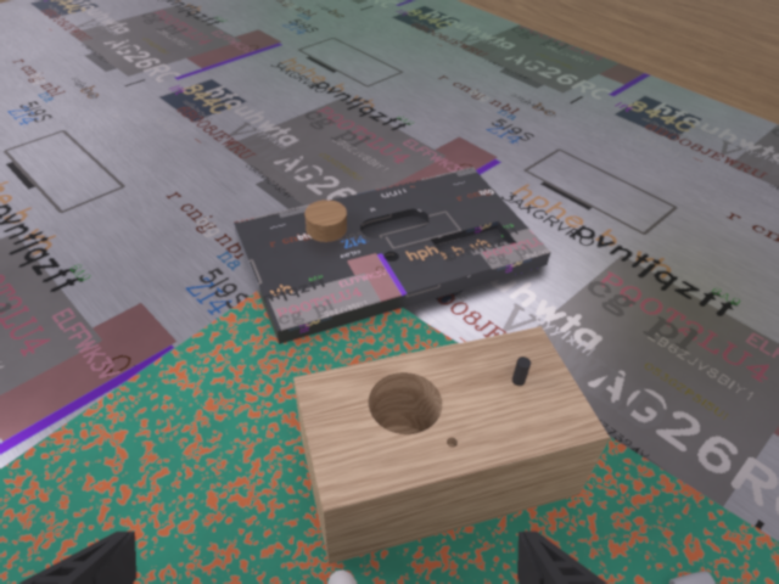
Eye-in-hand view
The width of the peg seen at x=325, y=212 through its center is 29 millimetres.
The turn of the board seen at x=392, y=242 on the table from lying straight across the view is 23 degrees.
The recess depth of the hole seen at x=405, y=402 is 47 millimetres.
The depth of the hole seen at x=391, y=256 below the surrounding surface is 6 millimetres.
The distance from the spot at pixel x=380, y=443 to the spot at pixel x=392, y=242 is 192 millimetres.
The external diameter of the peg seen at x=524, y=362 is 7 millimetres.
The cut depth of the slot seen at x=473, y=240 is 7 millimetres.
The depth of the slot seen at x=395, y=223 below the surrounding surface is 7 millimetres.
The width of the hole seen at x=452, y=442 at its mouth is 5 millimetres.
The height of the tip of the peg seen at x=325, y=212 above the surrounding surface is 15 millimetres.
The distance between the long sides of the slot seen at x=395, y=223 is 24 millimetres.
